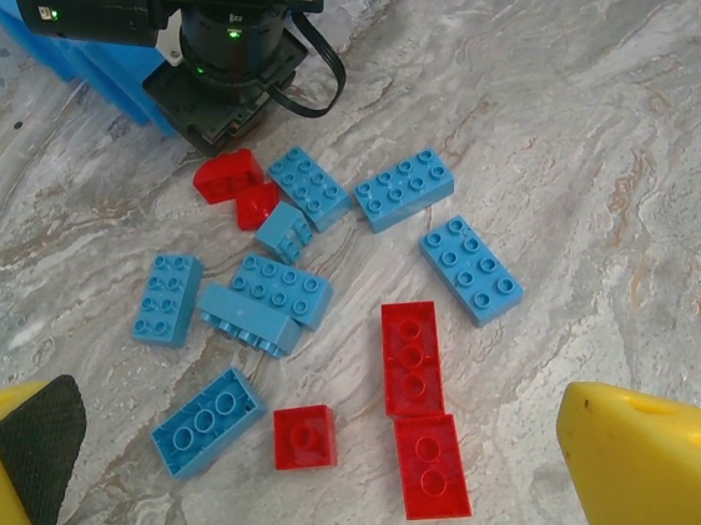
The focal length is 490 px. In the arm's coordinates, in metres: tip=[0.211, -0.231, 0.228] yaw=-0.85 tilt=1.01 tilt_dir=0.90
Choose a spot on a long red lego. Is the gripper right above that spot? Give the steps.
Long red lego: pixel (410, 353)
Where the gripper would land: (416, 476)
Offset right in the picture ≈ 0.004 m
Offset up in the picture ≈ 0.063 m
Picture right, in the arm's axes = (cos(yaw), sin(yaw)) = (cos(-0.85), sin(-0.85)) = (0.660, -0.751)
Picture up, in the arm's axes = (-sin(yaw), cos(yaw)) = (0.751, 0.660)
Move = offset right × picture right + offset up × picture up = 0.004 × (0.660, -0.751) + 0.063 × (0.751, 0.660) = (0.050, 0.039) m
Goal = tip + move = (0.211, -0.231) + (0.050, 0.039) = (0.261, -0.192) m
Length of the move = √(0.050² + 0.039²) = 0.063 m
Lined up (within 0.02 m)? 0.063 ≥ 0.02, so no
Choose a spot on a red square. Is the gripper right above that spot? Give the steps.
Red square: pixel (303, 428)
Where the gripper would land: (416, 476)
Offset right in the picture ≈ -0.060 m
Offset up in the picture ≈ 0.025 m
Picture right, in the arm's axes = (cos(yaw), sin(yaw)) = (cos(-0.85), sin(-0.85)) = (0.660, -0.751)
Picture up, in the arm's axes = (-sin(yaw), cos(yaw)) = (0.751, 0.660)
Move = offset right × picture right + offset up × picture up = -0.060 × (0.660, -0.751) + 0.025 × (0.751, 0.660) = (-0.021, 0.062) m
Goal = tip + move = (0.211, -0.231) + (-0.021, 0.062) = (0.190, -0.169) m
Length of the move = √((-0.021)² + 0.062²) = 0.065 m
Lined up (within 0.02 m)? 0.065 ≥ 0.02, so no
